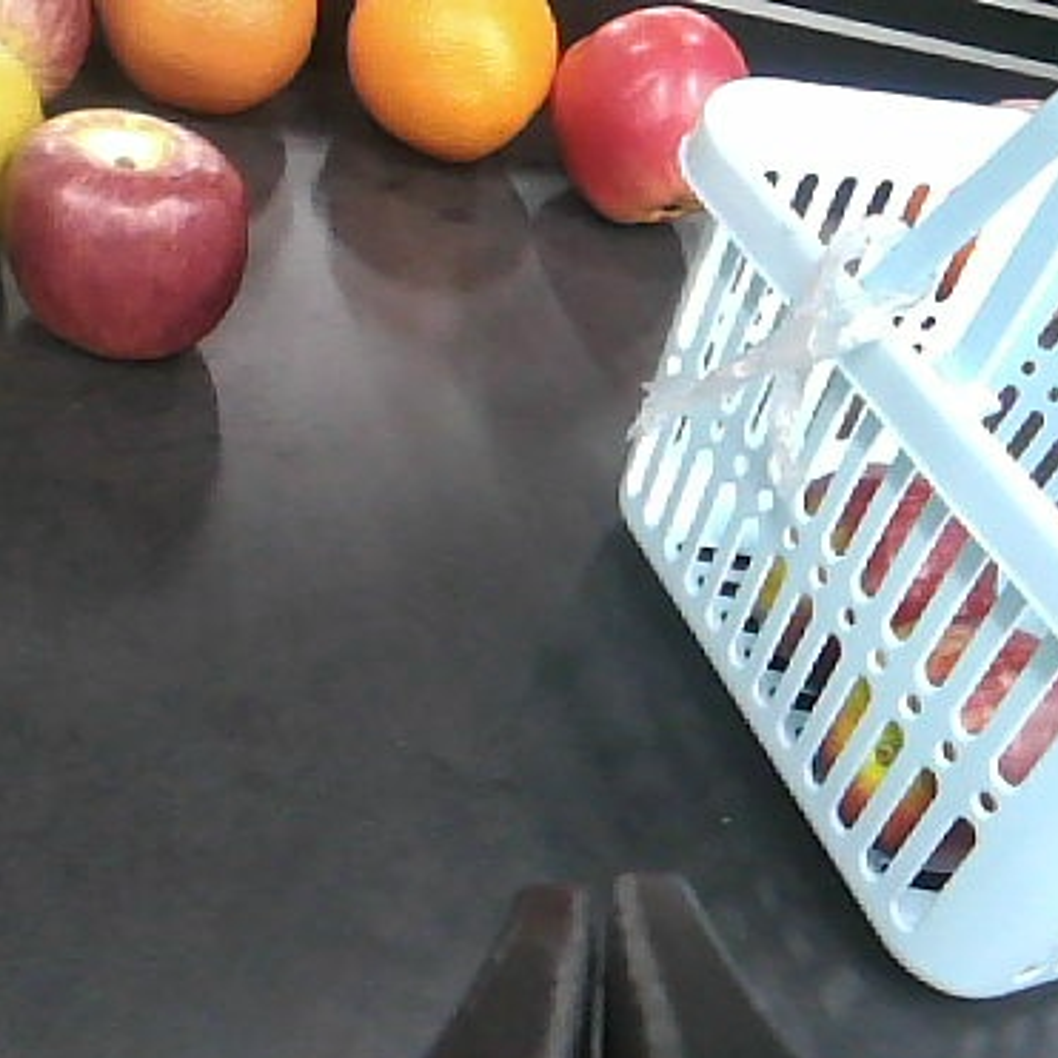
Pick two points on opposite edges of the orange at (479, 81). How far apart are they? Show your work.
Real size ≈ 9.1 cm
Opposite edges: (352, 81), (551, 81)
Size in pixels = 551 − 352 = 199 px
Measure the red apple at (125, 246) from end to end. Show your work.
Real size ≈ 8.2 cm
Opposite edges: (125, 112), (125, 357)
Size in pixels = 357 − 112 = 245 px
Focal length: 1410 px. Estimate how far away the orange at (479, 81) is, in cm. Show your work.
Distance = focal length × real size ÷ size in pixels = 1410 × 9.1 ÷ 199 = 64.5 cm
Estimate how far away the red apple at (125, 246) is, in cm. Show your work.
Distance = focal length × real size ÷ size in pixels = 1410 × 8.2 ÷ 245 = 47.2 cm
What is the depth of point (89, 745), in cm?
37.7
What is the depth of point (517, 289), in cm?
62.1
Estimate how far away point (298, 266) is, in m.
0.581
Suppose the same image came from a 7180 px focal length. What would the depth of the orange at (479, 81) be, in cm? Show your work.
Distance = focal length × real size ÷ size in pixels = 7180 × 9.1 ÷ 199 = 328.3 cm
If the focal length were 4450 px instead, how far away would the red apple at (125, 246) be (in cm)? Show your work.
Distance = focal length × real size ÷ size in pixels = 4450 × 8.2 ÷ 245 = 148.9 cm
